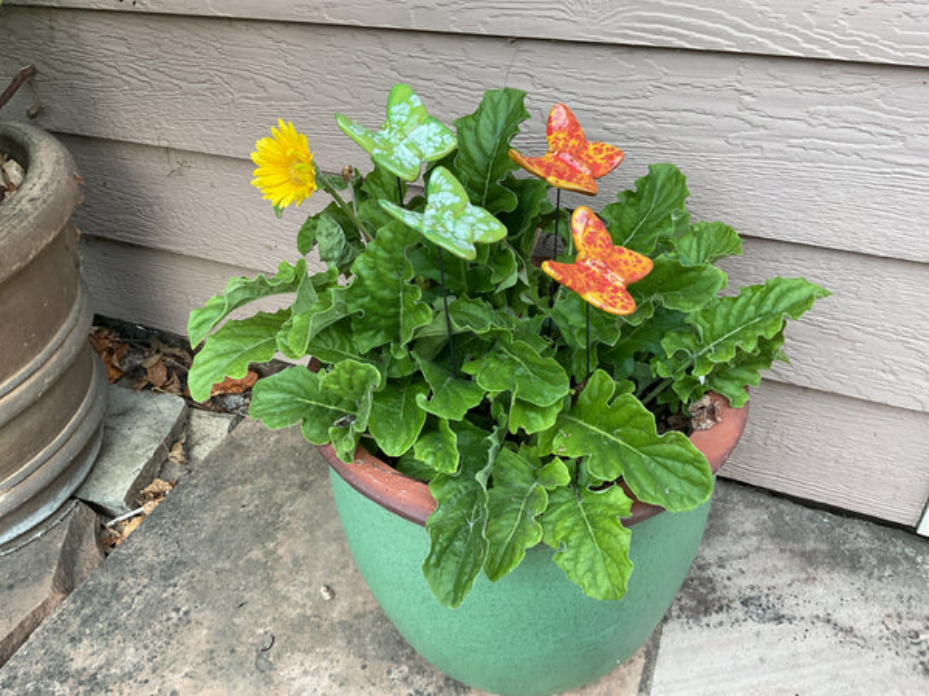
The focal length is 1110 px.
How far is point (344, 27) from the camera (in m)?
1.091
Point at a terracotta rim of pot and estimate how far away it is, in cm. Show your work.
Pixel: (423, 501)
Edge pixels: (352, 486), (736, 443)
Apparent size = √((736 - 352)² + (486 - 443)²) = 386 px
Physical size ≈ 30.8 cm
Depth = focal length × physical size / apparent size = 1110 × 30.8 / 386 = 88.6 cm
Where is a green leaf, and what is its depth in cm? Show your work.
Pixel: (460, 520)
Edge pixels: (445, 605), (476, 429)
Apparent size = √((476 - 445)² + (605 - 429)²) = 179 px
Physical size ≈ 13.7 cm
Depth = focal length × physical size / apparent size = 1110 × 13.7 / 179 = 85.0 cm
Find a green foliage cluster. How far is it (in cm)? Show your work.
Pixel: (505, 358)
Edge pixels: (194, 316), (756, 381)
Apparent size = √((756 - 194)² + (381 - 316)²) = 566 px
Physical size ≈ 45.3 cm
Depth = focal length × physical size / apparent size = 1110 × 45.3 / 566 = 88.8 cm
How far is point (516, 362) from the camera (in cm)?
87.5
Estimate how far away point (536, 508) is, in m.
0.837
